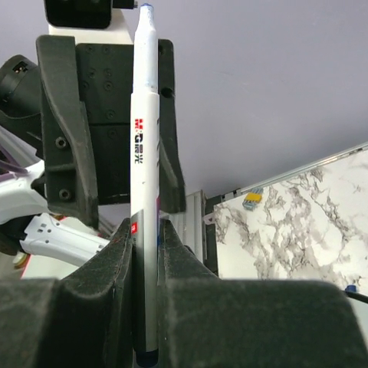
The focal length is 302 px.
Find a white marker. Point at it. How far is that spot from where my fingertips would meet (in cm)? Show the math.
Where the fingertips would meet: pixel (150, 225), depth ~ 14.9 cm
White marker: pixel (144, 153), depth ~ 11.6 cm
Ahead = object depth - fingertip depth = 11.6 - 14.9 = -3.3 cm
Right of the fingertips ~ -0.1 cm
Down from the fingertips ~ -3.2 cm
Distance = sqrt(ahead**2 + right**2 + down**2) = sqrt((-3.3)**2 + (-0.1)**2 + (-3.2)**2) = 4.6 cm
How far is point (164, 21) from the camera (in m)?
0.50
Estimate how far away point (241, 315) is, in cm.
3.2
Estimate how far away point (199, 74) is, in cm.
56.0
